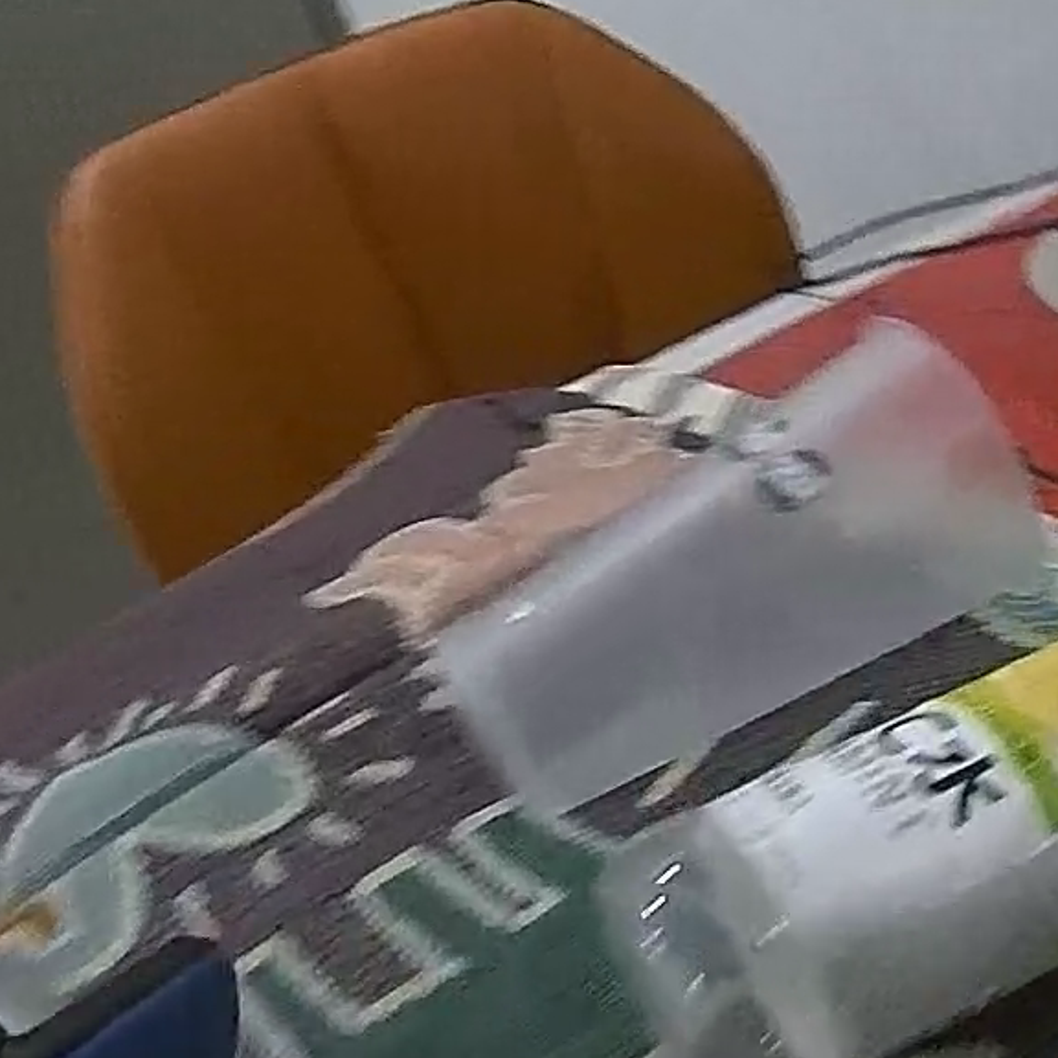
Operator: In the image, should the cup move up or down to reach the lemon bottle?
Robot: Down
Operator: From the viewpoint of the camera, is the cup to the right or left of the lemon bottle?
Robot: Left
